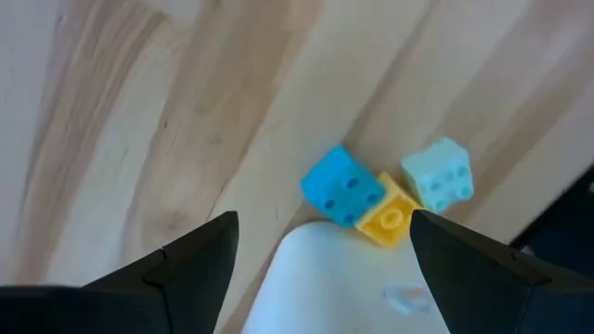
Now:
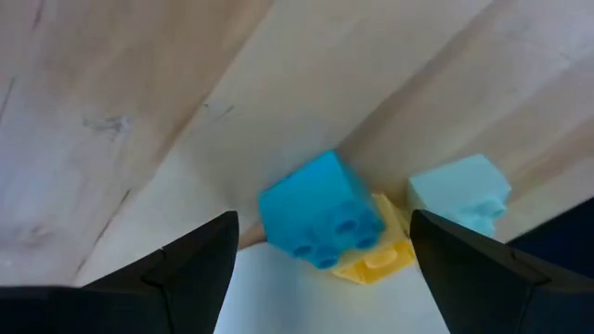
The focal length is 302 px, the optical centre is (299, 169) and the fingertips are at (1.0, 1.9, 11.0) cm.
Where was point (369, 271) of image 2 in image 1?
[385, 231]
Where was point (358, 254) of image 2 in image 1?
[370, 209]
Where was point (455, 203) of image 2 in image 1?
[435, 172]
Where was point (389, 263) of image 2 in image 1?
[398, 224]
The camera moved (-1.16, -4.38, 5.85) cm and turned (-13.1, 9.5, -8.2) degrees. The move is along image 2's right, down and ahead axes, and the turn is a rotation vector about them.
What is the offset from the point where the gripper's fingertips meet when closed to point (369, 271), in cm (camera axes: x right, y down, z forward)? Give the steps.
Match in image 1: (385, 231)
Lens distortion: small
Without the rotation = (385, 231) rotated by (13.1, -9.5, 8.2) degrees = (327, 168)
Shift in y = 168 - 271 = -103 px
Pixels from centre = 168 - 169 = -1 px
Depth = (focal length * move down - pixels from centre * move ahead) / shift = (302 * (-4.38) - (-1) * 5.85) / (-103) = (-1322.76 - (-5.85)) / (-103) = -1316.91 / (-103) = 12.8 cm
Right of the camera = (x - centre x) * depth / focal length = (369 - 299) * 12.8 / 302 = 3.0 cm
Down from the camera = (y - centre y) * depth / focal length = (271 - 169) * 12.8 / 302 = 4.3 cm
Offset = (right, down, depth) - fingertips = (3.0, 4.3, 12.8) - (1.0, 1.9, 11.0) = (2.0, 2.4, 1.8) cm
Is that point where the fingertips would close? no
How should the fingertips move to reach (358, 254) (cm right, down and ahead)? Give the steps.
Match in image 1: (370, 209)
Lens distortion: small
Without the rotation = (370, 209) rotated by (13.1, -9.5, 8.2) degrees = (317, 145)
Shift in y = 145 - 254 = -109 px
Pixels from centre = 145 - 169 = -24 px
Depth = (focal length * move down - pixels from centre * move ahead) / shift = (302 * (-4.38) - (-24) * 5.85) / (-109) = (-1322.76 - (-140.4)) / (-109) = -1182.36 / (-109) = 10.8 cm
Right of the camera = (x - centre x) * depth / focal length = (358 - 299) * 10.8 / 302 = 2.1 cm
Down from the camera = (y - centre y) * depth / focal length = (254 - 169) * 10.8 / 302 = 3.0 cm
Offset = (right, down, depth) - fingertips = (2.1, 3.0, 10.8) - (1.0, 1.9, 11.0) = (1.1, 1.1, -0.2) cm
Is that point where the fingertips would close? maybe
